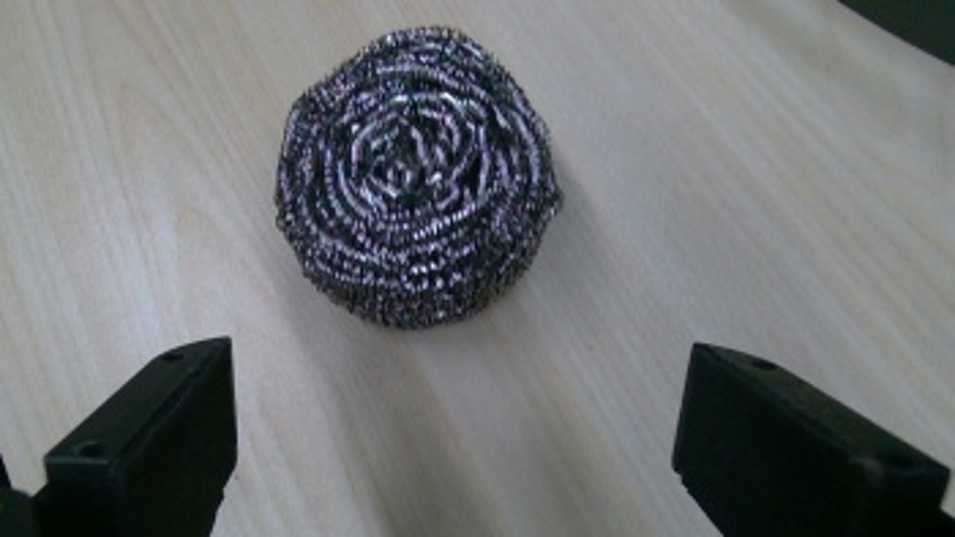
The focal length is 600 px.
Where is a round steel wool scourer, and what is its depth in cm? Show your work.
Pixel: (416, 197)
Edges: (333, 74), (497, 296)
Size in the image = sqrt((497 - 333)^2 + (296 - 74)^2) = 276 px
Actual size: about 5.6 cm
Distance = focal length * actual size / size in the image = 600 * 5.6 / 276 = 12.2 cm
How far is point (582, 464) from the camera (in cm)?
13.5
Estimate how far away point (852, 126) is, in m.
0.143
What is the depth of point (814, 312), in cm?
13.6
